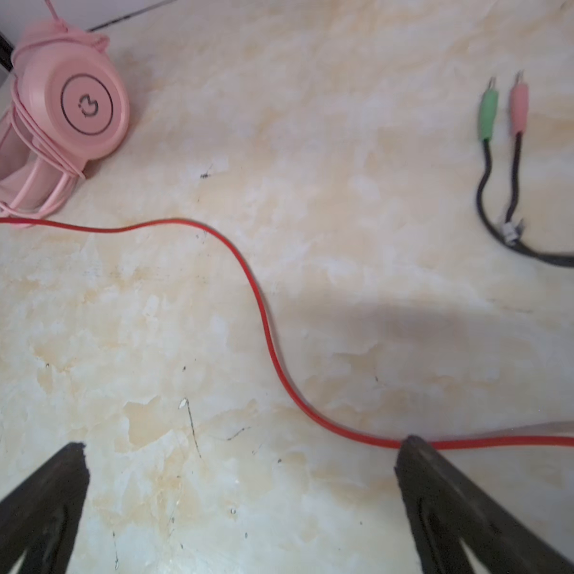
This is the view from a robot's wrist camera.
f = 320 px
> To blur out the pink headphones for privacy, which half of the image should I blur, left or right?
left
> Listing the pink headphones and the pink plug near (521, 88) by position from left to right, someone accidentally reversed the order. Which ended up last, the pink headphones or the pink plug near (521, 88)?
the pink headphones
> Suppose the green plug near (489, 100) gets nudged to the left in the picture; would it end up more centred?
yes
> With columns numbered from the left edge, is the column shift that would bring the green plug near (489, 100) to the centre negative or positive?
negative
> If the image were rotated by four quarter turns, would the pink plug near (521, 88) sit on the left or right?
right
